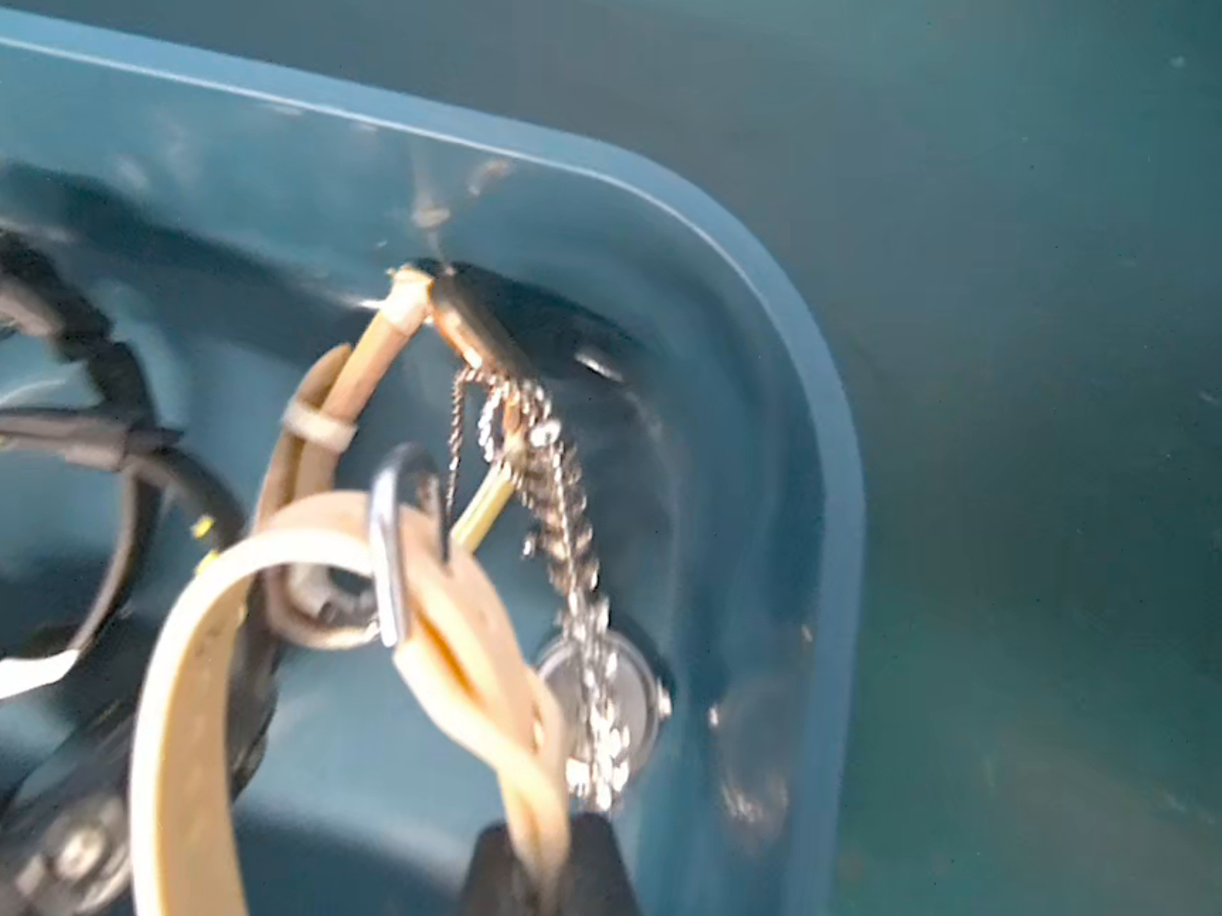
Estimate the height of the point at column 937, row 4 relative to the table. 0.0 centimetres
